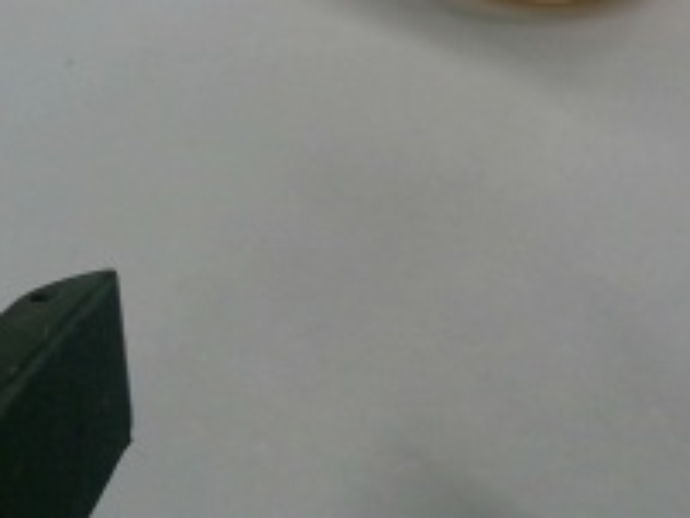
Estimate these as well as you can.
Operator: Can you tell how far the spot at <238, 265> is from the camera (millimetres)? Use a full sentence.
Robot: Looking through the camera, the spot at <238, 265> is about 175 mm away.
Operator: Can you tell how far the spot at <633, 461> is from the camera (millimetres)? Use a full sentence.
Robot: Looking through the camera, the spot at <633, 461> is about 147 mm away.
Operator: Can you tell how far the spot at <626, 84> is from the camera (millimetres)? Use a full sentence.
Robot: Looking through the camera, the spot at <626, 84> is about 210 mm away.
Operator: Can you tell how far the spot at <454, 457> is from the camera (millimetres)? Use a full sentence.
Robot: Looking through the camera, the spot at <454, 457> is about 148 mm away.
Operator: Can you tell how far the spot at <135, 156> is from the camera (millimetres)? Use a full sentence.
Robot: Looking through the camera, the spot at <135, 156> is about 195 mm away.
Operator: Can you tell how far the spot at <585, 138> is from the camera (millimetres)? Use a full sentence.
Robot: Looking through the camera, the spot at <585, 138> is about 197 mm away.
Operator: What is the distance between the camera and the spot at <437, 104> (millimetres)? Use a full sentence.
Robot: The range from the camera to the spot at <437, 104> is 204 mm.
